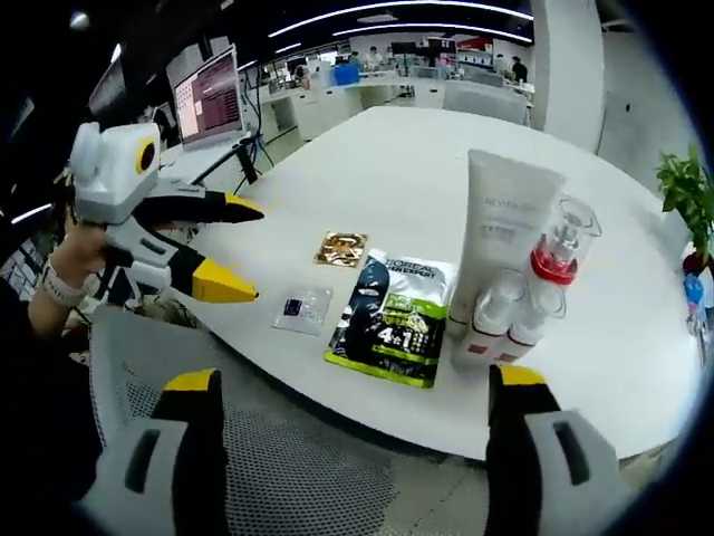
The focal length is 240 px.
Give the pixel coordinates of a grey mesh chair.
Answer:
(335,469)

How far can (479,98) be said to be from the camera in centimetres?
82.0

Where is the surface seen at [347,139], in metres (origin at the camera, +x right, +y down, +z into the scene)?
(-0.021, -0.395, 0.649)

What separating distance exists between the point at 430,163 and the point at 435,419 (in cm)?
48.9

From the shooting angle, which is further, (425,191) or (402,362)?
(425,191)

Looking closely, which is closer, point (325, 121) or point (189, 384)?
point (189, 384)

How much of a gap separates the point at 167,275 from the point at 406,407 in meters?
0.222

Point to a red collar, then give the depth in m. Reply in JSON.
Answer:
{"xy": [556, 255], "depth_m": 0.111}

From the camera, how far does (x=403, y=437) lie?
0.169 meters

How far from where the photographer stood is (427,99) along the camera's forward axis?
1684 mm

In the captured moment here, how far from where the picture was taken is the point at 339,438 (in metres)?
0.187

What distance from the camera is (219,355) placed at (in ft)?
0.816

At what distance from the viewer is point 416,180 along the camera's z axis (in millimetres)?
432

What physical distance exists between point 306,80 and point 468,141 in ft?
9.020

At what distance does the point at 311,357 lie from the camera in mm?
237

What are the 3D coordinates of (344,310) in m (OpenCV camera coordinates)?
(-0.012, 0.051, 0.269)

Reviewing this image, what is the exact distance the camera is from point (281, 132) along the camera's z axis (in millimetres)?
3144

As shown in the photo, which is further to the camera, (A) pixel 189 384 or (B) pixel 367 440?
(B) pixel 367 440

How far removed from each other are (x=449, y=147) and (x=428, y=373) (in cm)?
55.9
